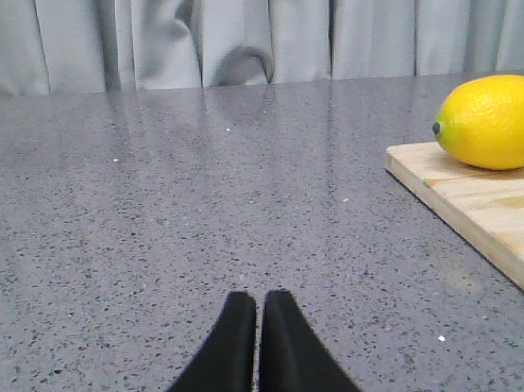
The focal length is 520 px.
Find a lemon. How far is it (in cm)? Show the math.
Pixel: (499, 121)
Edge pixels: (499, 74), (499, 169)
Span in pixels = 169 - 74 = 95 px
Real span ≈ 6.3 cm
Distance from the camera = focal length × real span / span in pixels = 520 × 6.3 / 95 = 34.5 cm
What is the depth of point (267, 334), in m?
0.100
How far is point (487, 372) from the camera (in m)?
0.220
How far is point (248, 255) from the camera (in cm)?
31.1
